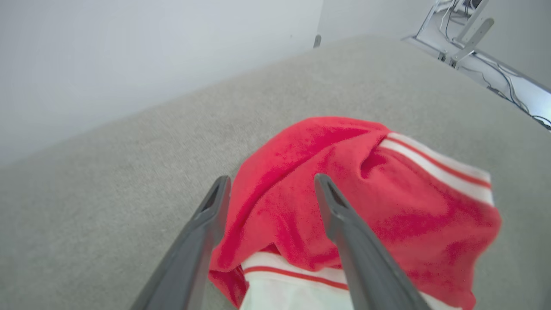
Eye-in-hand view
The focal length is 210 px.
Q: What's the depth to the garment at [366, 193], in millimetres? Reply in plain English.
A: The distance from the camera to the garment at [366, 193] is 133 millimetres.
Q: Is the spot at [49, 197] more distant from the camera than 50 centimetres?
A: no
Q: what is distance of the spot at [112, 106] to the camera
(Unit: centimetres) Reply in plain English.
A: In camera coordinates, the spot at [112, 106] has a depth of 37.7 centimetres.
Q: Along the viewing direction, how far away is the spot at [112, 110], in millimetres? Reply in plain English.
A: The spot at [112, 110] lies at roughly 382 millimetres from the camera.
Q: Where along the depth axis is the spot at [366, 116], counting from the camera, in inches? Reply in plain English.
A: Measured from the camera, the spot at [366, 116] is 12.9 inches away.
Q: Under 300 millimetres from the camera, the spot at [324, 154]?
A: yes
